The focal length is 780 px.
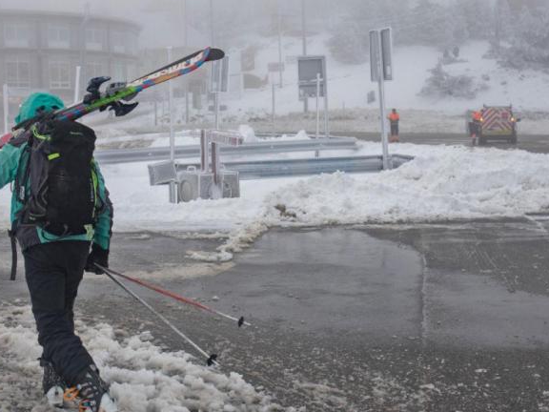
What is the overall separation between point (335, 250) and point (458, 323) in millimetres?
3500

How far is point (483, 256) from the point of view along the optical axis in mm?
9215

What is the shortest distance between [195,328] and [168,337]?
36 cm

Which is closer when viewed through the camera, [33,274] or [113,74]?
[33,274]

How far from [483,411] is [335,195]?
29.1ft

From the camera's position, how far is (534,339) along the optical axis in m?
5.92

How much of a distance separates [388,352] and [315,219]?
255 inches

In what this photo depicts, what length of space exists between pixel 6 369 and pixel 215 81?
14.8m

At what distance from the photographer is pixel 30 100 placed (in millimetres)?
4419

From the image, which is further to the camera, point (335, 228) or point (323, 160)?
point (323, 160)

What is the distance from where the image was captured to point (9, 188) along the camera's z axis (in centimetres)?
1630

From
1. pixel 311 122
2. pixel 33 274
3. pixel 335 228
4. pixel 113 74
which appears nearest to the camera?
pixel 33 274

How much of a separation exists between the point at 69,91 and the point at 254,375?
65189 millimetres

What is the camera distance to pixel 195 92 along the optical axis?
7244cm

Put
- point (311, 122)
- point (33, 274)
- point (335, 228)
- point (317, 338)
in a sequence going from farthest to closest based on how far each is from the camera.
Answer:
point (311, 122)
point (335, 228)
point (317, 338)
point (33, 274)

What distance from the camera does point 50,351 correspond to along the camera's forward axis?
4212mm

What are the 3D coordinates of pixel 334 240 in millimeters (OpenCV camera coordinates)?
(795, 463, 10484)

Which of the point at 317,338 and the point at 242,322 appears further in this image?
the point at 317,338

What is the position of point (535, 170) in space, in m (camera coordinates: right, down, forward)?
(4.83, -0.66, 14.50)

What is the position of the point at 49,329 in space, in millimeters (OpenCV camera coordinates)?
(-1205, 659, 4221)

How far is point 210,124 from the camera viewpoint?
54125mm

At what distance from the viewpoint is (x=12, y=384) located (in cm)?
487

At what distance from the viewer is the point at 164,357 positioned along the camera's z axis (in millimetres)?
5351
